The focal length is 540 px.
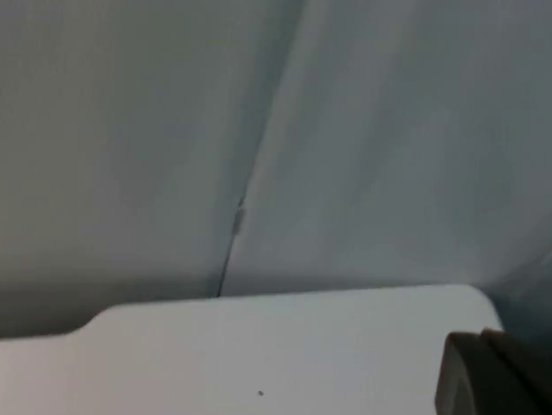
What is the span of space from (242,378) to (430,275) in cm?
28.3

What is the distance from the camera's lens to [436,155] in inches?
20.97

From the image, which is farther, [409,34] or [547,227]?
[547,227]

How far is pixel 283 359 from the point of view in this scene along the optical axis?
0.614m

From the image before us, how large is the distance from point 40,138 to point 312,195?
0.847 feet

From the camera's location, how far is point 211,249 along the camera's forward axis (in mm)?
601

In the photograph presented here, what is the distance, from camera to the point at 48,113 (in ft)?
1.431

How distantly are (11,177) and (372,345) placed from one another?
1.420ft

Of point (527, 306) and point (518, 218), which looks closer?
point (518, 218)

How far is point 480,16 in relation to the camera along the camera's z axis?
42.6cm

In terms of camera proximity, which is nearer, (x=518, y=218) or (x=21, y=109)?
(x=21, y=109)

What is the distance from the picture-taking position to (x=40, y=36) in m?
0.387

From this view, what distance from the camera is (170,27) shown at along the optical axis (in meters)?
0.395

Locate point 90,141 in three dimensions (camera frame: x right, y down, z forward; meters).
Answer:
(-0.158, -0.056, 0.463)

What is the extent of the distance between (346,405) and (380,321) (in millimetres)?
120

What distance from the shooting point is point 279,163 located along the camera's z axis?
0.510 meters

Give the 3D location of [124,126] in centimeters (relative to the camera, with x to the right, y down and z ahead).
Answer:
(-12.7, -6.8, 45.5)
